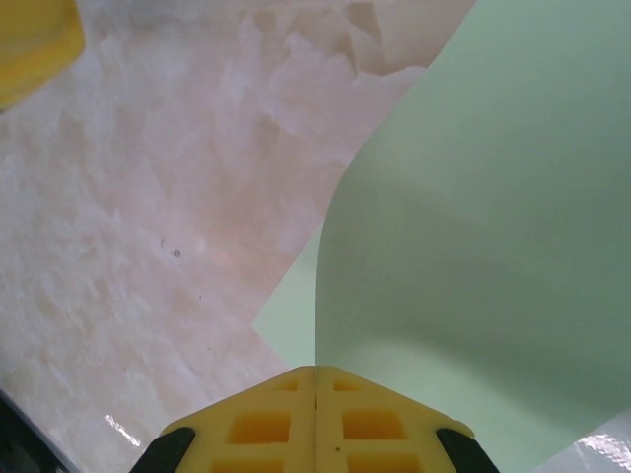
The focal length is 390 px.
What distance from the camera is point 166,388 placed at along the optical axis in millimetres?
188

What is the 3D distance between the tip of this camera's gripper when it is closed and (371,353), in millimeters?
41

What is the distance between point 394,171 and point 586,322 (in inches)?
2.53

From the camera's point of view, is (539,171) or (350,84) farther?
(350,84)

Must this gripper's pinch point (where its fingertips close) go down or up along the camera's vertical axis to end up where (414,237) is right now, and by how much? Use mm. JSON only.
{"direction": "up", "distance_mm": 36}

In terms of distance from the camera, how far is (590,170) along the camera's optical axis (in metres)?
0.093

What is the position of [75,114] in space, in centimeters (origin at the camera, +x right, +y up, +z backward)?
(-12.1, 6.4, -19.4)

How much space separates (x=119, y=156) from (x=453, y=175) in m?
0.151

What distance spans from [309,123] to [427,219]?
0.165ft

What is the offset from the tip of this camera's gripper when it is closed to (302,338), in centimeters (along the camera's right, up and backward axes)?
(-0.6, -0.1, -4.9)

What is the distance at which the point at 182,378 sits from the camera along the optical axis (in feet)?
0.591

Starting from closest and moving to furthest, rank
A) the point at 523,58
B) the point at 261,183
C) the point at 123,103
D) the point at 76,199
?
the point at 523,58 → the point at 261,183 → the point at 123,103 → the point at 76,199

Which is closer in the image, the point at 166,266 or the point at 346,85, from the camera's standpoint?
the point at 346,85

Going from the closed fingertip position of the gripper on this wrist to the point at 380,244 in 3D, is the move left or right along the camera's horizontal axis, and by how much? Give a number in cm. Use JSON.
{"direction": "right", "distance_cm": 2.0}

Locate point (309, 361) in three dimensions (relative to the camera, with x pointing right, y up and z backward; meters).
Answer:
(-0.002, -0.044, -0.143)

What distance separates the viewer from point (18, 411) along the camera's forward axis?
10.91 inches

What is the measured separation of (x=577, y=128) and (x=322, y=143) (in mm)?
70

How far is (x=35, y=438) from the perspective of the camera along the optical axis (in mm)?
267

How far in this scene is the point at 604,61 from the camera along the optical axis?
3.51 inches

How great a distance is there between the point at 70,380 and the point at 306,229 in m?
0.197

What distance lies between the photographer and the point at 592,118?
0.092 m

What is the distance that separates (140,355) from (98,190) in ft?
0.280

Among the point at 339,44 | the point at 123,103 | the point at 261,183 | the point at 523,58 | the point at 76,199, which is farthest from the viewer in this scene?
the point at 76,199

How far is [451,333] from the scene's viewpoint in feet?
0.377

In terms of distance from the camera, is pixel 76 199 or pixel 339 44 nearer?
pixel 339 44

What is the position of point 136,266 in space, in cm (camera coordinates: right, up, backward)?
(-8.6, -1.2, -18.6)

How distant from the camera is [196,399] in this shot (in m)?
0.177
